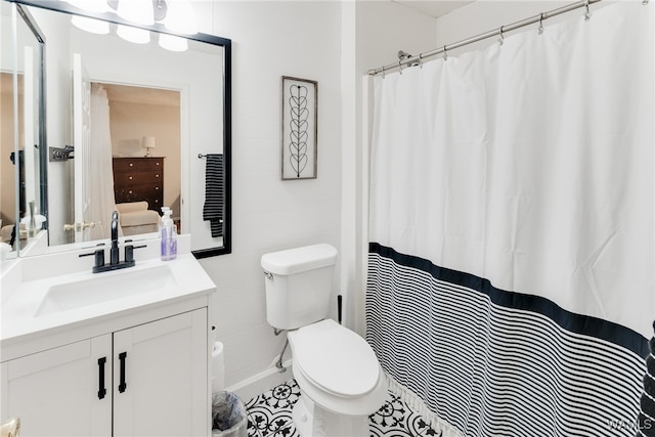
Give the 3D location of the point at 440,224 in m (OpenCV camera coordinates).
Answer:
(0.55, 0.03, 1.67)

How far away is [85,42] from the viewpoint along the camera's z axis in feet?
4.51

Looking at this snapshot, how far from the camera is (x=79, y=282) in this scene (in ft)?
4.11

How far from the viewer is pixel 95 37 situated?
4.55ft

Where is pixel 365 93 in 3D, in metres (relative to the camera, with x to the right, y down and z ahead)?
(0.22, -0.73, 2.01)

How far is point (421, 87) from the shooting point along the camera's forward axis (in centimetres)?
172

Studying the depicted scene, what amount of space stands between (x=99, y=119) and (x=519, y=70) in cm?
167

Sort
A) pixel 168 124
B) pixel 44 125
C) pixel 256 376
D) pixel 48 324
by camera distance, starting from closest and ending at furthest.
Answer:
pixel 48 324, pixel 44 125, pixel 168 124, pixel 256 376

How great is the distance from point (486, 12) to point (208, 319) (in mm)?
2262

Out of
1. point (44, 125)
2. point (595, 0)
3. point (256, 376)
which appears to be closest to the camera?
point (595, 0)

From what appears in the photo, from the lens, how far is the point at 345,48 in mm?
2039

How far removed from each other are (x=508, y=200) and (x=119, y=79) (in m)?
1.67

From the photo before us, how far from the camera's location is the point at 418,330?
181cm

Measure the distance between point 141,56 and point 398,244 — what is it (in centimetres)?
152

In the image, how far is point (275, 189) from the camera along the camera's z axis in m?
1.89

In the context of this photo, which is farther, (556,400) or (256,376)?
(256,376)

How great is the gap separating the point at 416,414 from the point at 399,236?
947 mm

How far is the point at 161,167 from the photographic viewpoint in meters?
1.56

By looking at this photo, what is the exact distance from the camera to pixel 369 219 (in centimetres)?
208

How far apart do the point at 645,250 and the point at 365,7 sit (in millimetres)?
1786

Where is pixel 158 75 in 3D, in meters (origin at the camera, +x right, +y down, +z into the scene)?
(-0.75, -0.64, 1.53)

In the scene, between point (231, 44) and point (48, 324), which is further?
point (231, 44)

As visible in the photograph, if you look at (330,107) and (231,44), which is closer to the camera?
(231,44)
